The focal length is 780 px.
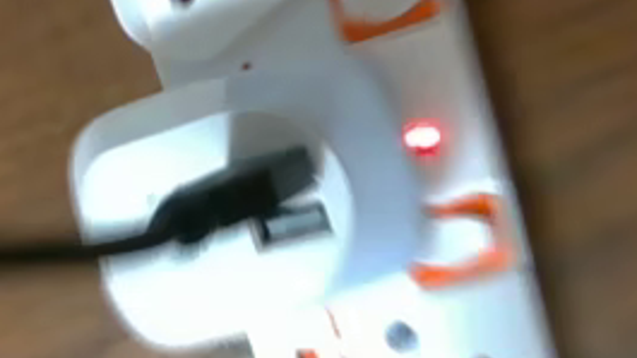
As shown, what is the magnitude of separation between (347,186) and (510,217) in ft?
0.173

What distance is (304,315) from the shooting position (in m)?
0.179

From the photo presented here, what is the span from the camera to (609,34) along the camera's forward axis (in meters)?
0.180

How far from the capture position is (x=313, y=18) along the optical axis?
164 millimetres

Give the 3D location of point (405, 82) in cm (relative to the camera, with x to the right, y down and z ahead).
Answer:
(1.7, -1.9, 16.5)

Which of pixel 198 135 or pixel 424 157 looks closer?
pixel 198 135

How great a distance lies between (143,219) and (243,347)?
0.259ft

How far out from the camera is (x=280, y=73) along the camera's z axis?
0.145 m

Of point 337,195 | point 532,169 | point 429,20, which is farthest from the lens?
point 532,169

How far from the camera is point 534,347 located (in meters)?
0.175

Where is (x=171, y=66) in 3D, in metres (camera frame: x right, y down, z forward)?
(-0.033, -0.025, 0.172)

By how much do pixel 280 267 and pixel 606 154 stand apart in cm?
8.6

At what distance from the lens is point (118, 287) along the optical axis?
0.507ft

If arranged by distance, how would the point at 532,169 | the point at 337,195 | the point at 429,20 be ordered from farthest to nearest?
the point at 532,169 → the point at 429,20 → the point at 337,195

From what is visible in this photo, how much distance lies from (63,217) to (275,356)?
0.257ft

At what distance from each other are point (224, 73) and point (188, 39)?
11 mm

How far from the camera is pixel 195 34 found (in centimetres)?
16.9

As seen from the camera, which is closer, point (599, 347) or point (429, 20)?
point (429, 20)

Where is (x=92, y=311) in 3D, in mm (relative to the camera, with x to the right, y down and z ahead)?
(-67, 39, 222)

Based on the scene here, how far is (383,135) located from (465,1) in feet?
0.200

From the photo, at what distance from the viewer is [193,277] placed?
5.84 inches

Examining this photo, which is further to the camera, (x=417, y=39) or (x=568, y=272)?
(x=568, y=272)

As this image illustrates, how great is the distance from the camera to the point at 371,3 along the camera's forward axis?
16.3 centimetres
